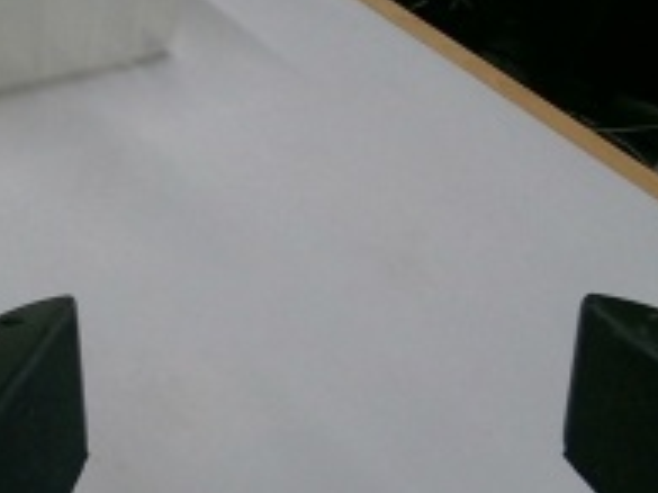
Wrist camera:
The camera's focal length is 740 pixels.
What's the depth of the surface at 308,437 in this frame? I'd estimate 0.238 m.
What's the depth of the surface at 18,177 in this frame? I'd estimate 0.284 m.
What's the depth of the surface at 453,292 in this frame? I'd estimate 0.312 m.
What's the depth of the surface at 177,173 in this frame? I'd estimate 0.314 m.
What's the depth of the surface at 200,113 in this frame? I'd estimate 0.351 m.
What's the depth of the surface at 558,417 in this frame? I'd estimate 0.279 m.
